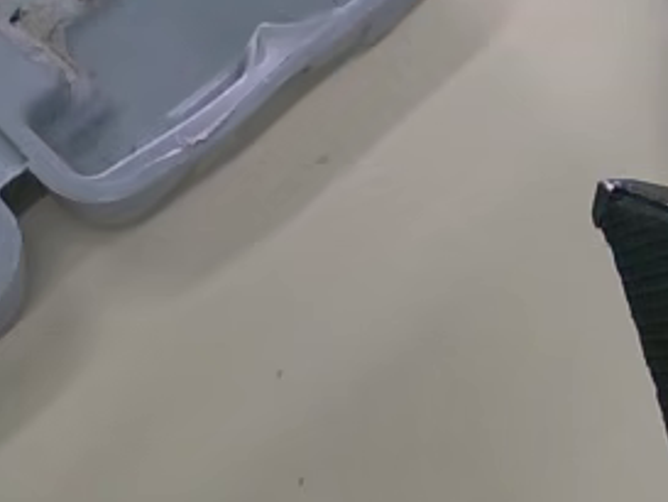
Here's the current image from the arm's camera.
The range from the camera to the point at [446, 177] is 21.4 cm.
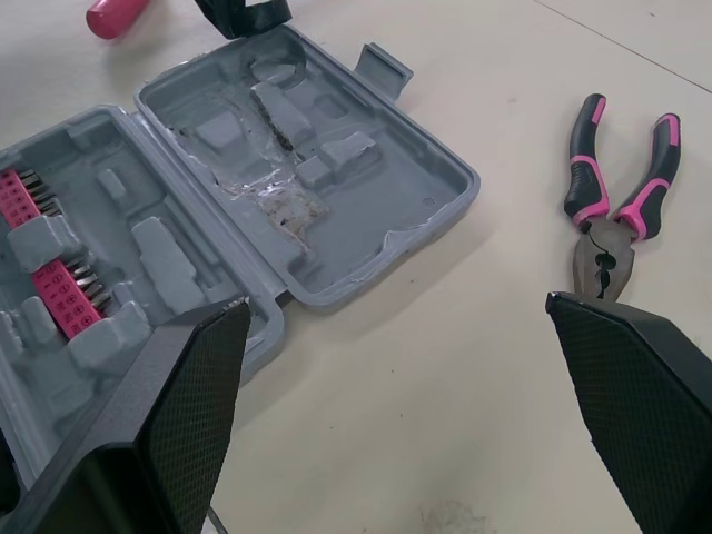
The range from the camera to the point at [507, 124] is 29.1 cm.
